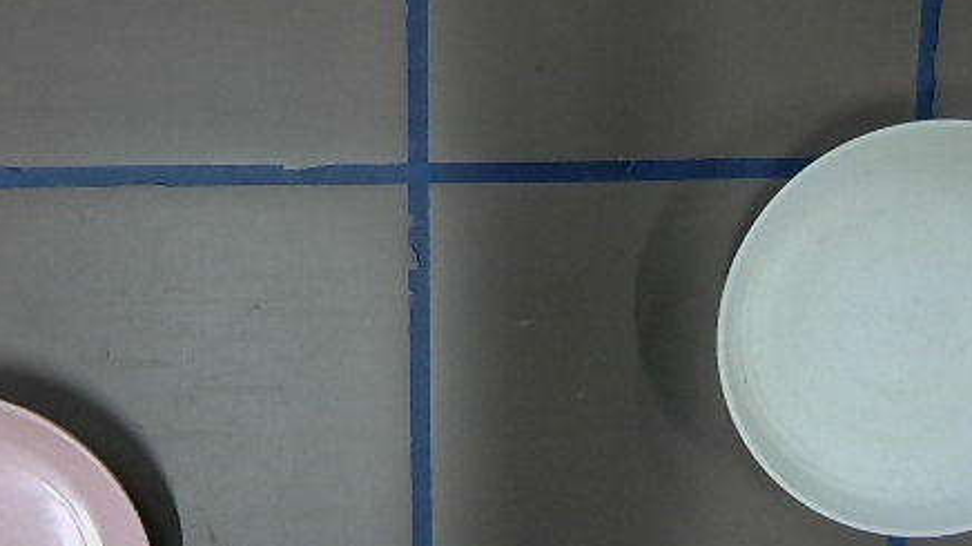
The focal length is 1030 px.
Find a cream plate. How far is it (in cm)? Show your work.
Position in the image: (932, 310)
Edges: (930, 121), (930, 533)
Size in the image = 533 - 121 = 412 px
Real size ≈ 20.1 cm
Depth = focal length × real size / size in the image = 1030 × 20.1 / 412 = 50.2 cm
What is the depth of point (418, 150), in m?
0.496
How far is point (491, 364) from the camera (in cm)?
51.2
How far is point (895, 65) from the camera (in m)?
0.493
